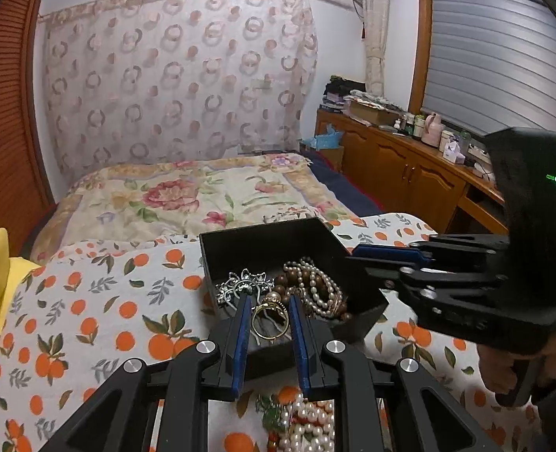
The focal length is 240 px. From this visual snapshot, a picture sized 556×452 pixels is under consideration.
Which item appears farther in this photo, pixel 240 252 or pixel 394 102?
pixel 394 102

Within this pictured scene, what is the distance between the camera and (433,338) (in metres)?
0.204

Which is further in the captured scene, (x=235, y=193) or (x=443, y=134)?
(x=443, y=134)

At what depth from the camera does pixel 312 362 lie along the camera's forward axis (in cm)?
6.8

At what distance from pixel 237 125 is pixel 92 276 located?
1.940m

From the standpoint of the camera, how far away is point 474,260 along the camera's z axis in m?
0.131

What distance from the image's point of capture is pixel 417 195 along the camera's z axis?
1.333 metres

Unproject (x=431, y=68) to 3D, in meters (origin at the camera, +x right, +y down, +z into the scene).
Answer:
(1.246, -1.297, 1.355)

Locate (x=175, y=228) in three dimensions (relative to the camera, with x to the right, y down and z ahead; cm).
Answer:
(-34.8, 0.4, 76.8)

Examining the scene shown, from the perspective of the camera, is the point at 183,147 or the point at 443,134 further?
the point at 183,147

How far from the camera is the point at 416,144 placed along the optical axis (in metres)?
1.383

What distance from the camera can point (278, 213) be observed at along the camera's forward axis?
0.909m

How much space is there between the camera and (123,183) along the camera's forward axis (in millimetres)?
999

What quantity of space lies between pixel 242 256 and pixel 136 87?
6.264 feet

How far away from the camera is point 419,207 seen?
1332 millimetres

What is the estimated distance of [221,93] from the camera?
1.724 metres

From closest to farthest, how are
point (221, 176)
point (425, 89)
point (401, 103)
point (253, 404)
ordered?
1. point (253, 404)
2. point (221, 176)
3. point (425, 89)
4. point (401, 103)

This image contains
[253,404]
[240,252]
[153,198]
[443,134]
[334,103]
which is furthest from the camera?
[334,103]

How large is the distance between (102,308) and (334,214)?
848mm

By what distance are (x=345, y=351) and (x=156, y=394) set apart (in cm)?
6.4

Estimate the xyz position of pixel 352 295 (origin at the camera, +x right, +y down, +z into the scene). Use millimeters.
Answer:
(72, 66, 218)

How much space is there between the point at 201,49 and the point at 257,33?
0.475 meters

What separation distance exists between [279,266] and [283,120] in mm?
2017
